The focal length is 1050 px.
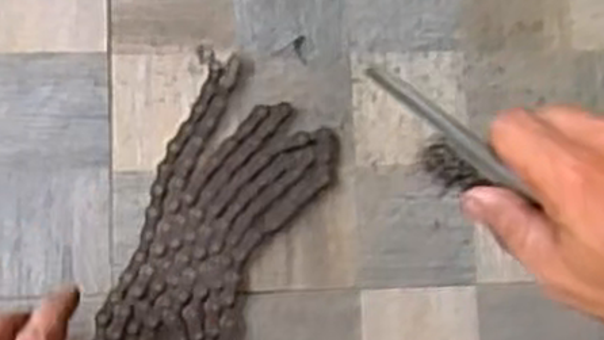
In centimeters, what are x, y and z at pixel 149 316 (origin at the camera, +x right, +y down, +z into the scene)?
(-8.1, 7.8, 56.0)

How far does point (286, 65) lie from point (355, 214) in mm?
92

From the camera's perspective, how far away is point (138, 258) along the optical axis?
0.565m

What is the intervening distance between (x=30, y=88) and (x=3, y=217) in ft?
0.236

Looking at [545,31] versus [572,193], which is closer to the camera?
[572,193]

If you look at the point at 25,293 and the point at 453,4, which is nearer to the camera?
the point at 25,293

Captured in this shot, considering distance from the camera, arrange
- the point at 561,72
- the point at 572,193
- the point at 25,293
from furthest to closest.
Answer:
the point at 561,72 → the point at 25,293 → the point at 572,193

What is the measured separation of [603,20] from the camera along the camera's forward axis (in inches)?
24.49

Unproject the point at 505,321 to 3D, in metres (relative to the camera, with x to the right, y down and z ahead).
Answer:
(0.113, 0.084, 0.584)

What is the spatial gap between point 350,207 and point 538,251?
0.506ft

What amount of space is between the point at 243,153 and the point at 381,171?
0.257 ft

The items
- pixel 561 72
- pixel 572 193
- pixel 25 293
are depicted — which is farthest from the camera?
pixel 561 72

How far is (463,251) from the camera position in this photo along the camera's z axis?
0.591 m

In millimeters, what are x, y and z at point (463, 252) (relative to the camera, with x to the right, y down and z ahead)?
(91, 46, 591)

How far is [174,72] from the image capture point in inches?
23.12

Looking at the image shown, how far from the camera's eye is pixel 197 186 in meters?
0.574

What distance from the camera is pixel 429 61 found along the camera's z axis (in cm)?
60.2

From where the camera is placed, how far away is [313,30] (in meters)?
0.602

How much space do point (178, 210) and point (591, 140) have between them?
0.767ft

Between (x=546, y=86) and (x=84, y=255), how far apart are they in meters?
0.279

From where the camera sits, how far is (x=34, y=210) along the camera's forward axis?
0.566 meters

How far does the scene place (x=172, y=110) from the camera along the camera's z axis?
583 mm
